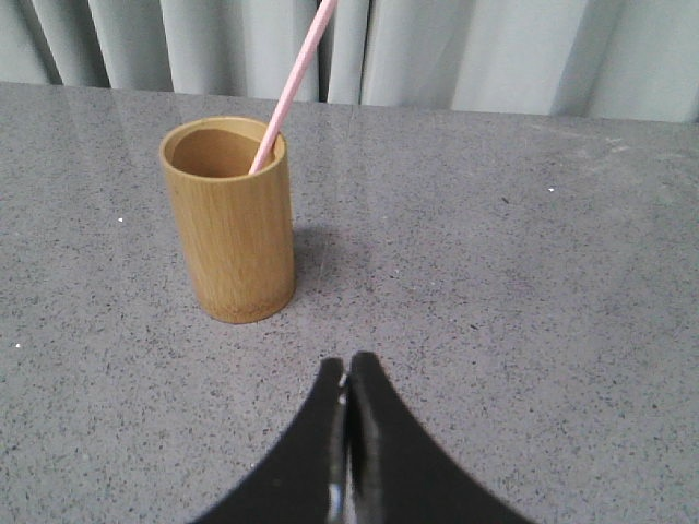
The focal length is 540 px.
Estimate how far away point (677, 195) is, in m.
0.542
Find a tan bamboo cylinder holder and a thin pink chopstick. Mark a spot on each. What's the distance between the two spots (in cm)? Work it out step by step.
Tan bamboo cylinder holder: pixel (228, 224), depth ≈ 33.5 cm
Thin pink chopstick: pixel (294, 83), depth ≈ 34.2 cm
Gap in the image plane ≈ 9.8 cm
Depth gap = 34.2 - 33.5 = 0.7 cm
Distance = √(gap in the image plane² + depth gap²) = √(9.8² + 0.7²) = 9.8 cm
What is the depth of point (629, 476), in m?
0.321
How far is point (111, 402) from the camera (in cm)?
35.0
